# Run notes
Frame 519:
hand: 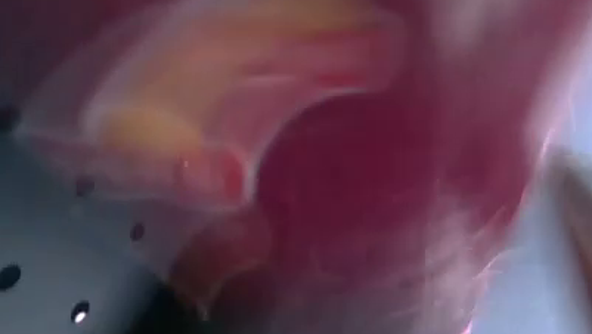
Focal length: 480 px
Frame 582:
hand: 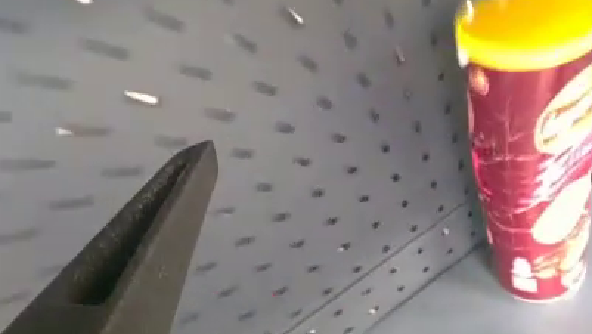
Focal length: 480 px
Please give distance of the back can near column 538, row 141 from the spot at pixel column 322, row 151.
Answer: 11.4 centimeters
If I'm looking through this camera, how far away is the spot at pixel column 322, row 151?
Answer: 26.4 centimeters
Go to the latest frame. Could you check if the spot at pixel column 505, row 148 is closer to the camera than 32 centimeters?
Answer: yep
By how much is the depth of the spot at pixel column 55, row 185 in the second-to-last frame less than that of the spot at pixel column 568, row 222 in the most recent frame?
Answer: 16.3 centimeters
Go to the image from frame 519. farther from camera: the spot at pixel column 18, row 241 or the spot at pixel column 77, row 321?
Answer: the spot at pixel column 77, row 321
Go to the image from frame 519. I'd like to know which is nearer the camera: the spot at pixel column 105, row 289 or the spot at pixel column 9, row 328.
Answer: the spot at pixel column 9, row 328
